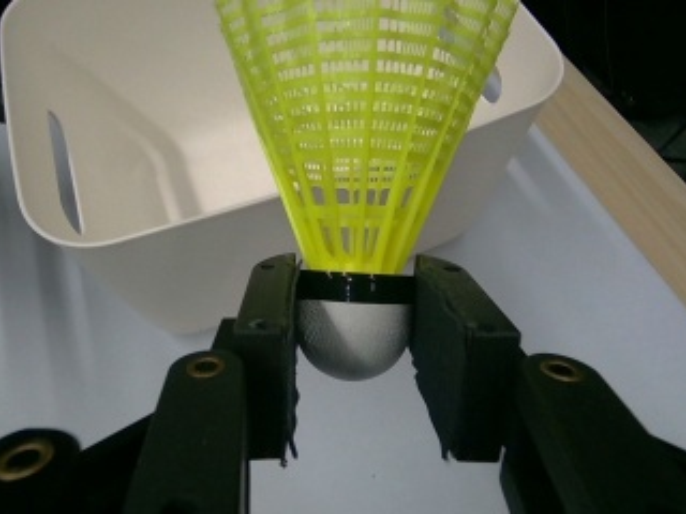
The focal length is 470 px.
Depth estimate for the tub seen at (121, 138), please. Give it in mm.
334
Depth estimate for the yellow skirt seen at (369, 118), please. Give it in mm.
83
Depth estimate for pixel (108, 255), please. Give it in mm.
183
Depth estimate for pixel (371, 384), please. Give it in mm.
303
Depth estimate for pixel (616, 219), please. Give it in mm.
393
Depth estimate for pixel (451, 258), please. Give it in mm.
347
